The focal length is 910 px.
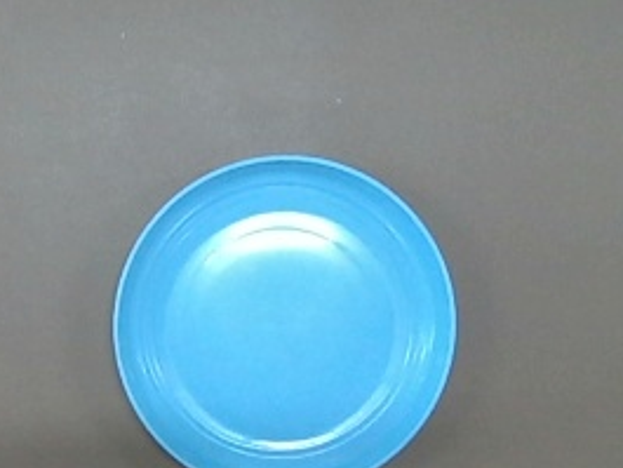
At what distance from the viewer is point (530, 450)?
1.880ft

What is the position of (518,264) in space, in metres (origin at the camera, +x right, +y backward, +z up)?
(0.123, -0.575, -0.020)

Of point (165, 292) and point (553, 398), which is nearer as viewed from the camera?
point (165, 292)

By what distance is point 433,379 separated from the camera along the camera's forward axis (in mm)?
541

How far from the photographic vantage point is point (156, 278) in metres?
0.528

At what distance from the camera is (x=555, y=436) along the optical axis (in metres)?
0.576

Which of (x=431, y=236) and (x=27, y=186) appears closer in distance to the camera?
(x=27, y=186)

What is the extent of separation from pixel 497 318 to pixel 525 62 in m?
0.153

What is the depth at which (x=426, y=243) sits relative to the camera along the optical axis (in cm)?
54.0

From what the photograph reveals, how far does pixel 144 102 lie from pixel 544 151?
241 mm

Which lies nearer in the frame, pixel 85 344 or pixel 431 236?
pixel 85 344

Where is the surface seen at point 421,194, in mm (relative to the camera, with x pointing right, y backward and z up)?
(64, -567, 22)

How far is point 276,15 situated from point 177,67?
0.065 metres

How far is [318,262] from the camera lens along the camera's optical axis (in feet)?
1.806

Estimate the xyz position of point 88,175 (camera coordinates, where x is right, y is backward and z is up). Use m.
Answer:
(-0.133, -0.537, 0.035)

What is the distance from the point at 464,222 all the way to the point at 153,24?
0.718ft

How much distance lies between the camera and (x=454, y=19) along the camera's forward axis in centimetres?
57.3

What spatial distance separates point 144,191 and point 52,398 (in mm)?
136

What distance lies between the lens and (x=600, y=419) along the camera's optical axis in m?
0.580

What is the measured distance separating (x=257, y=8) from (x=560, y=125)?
194mm

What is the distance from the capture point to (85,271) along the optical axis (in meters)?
0.535
